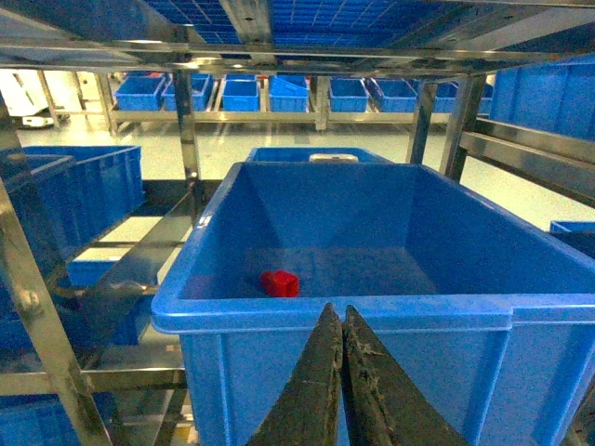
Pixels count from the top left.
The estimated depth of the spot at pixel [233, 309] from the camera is 23.5 centimeters.
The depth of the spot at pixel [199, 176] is 109.5 centimeters.
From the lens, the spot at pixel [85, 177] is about 73.6 centimeters away.
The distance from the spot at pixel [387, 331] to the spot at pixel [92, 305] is 40.1 centimeters.
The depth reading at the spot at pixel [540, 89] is 88.8 centimeters.
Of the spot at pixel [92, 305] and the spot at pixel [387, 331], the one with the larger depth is the spot at pixel [92, 305].
